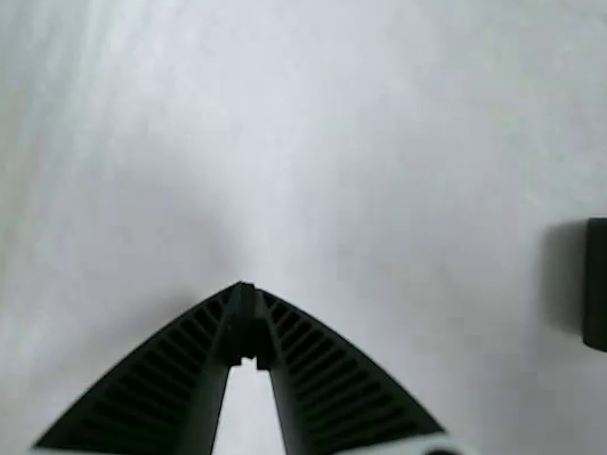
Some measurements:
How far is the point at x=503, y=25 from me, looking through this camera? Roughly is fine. 15 centimetres
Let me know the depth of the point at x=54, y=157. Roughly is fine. 14 centimetres
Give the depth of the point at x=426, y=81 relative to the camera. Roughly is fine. 14 centimetres
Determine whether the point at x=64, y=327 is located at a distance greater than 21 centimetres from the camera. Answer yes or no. no
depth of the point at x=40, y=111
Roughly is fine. 14 centimetres
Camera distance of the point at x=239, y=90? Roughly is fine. 14 centimetres
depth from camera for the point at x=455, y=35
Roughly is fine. 14 centimetres
